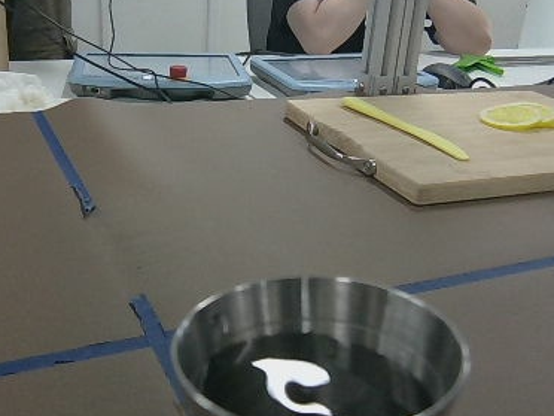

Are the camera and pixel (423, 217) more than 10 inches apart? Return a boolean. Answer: True
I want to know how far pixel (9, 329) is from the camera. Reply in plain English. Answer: Around 13.4 inches.
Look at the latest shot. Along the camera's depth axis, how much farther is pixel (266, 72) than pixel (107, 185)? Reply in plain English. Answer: 28.6 inches, approximately.
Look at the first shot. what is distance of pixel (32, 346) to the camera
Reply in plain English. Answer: The camera is 12.9 inches from pixel (32, 346).
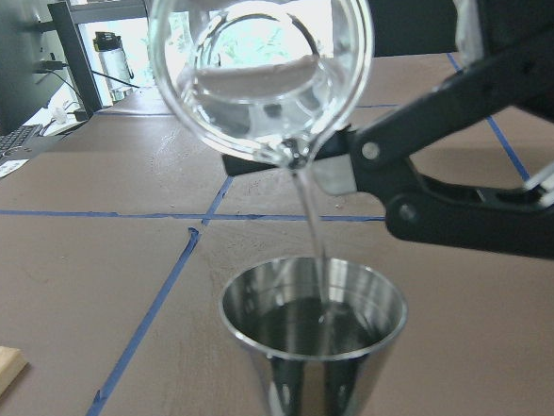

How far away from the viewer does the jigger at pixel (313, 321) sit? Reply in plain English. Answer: It's 8.1 inches away.
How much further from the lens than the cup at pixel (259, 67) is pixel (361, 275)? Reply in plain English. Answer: It's 3.0 inches deeper.
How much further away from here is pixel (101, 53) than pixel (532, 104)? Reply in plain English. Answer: Approximately 42.4 inches.
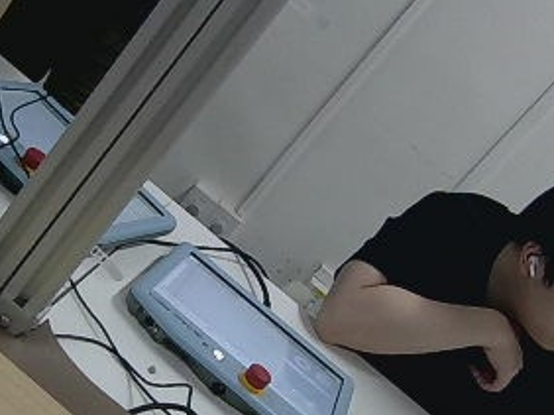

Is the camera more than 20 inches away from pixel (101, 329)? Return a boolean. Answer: True
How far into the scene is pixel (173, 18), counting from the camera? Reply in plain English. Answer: Depth: 22.6 inches.
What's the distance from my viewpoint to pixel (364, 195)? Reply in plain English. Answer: I'd estimate 101.6 inches.
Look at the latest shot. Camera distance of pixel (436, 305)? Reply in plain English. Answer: Looks like 51.6 inches.
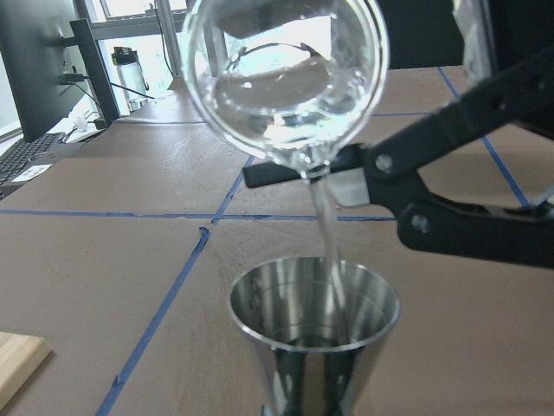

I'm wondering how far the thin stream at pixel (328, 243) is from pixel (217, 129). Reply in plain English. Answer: Estimated: 3.2 inches.
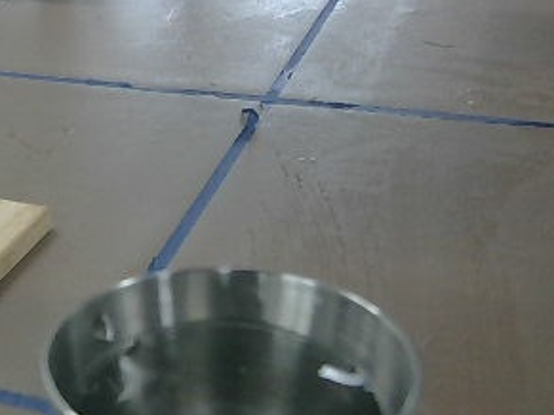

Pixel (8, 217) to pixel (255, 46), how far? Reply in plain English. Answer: Roughly 15.1 inches.
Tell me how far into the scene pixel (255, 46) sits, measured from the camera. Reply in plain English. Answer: Pixel (255, 46) sits about 34.5 inches away.
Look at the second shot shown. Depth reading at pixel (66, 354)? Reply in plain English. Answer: About 15.2 inches.
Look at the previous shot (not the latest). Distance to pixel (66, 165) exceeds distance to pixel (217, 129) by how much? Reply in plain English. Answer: 24.1 inches.
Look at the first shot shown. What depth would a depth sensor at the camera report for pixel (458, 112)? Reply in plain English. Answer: That's 28.0 inches.
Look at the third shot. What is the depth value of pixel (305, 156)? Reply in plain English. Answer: 101.3 inches.
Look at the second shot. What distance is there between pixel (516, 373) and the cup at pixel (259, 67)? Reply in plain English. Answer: approx 12.3 inches
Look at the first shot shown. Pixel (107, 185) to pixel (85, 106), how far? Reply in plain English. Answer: Looks like 7.7 inches.
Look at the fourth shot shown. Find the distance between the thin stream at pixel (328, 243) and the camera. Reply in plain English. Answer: Close to 8.2 inches.
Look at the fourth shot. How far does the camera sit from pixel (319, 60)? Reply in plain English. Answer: Estimated at 6.9 inches.
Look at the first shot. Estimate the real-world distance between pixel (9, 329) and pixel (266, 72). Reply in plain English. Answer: roughly 37.8 inches
